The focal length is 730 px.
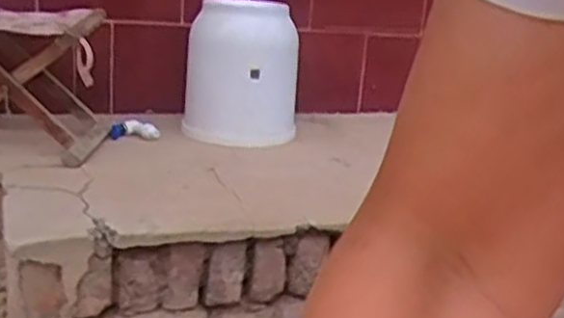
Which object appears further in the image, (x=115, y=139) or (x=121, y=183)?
(x=115, y=139)

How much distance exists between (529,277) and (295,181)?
115.5cm

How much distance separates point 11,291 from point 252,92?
0.656 meters

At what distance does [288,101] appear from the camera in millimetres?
1569

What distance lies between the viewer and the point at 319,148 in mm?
1556

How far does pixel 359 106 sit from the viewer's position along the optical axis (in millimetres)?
1862

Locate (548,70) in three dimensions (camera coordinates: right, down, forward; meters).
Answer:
(0.086, -0.028, 0.237)

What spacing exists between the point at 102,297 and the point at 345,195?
575mm

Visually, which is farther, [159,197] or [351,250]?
[159,197]

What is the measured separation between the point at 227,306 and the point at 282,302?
0.306ft

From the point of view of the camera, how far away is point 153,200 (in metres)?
1.138

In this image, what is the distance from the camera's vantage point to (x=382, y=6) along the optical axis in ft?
6.209

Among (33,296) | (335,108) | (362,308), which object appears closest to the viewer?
(362,308)

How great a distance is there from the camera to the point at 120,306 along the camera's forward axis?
42.06 inches

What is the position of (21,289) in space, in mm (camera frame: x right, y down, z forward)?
(-345, 173, 964)

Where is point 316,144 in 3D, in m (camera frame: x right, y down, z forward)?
(0.075, -0.032, 1.581)

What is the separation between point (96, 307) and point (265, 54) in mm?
650

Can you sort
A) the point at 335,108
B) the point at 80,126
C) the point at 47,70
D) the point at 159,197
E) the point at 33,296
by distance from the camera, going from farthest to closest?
1. the point at 335,108
2. the point at 80,126
3. the point at 47,70
4. the point at 159,197
5. the point at 33,296

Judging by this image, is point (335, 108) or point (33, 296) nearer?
point (33, 296)

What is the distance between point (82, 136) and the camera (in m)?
1.391

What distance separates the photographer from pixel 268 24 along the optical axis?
1.480 metres

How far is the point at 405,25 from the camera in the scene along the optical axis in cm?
195.1

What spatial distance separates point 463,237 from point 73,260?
0.812m
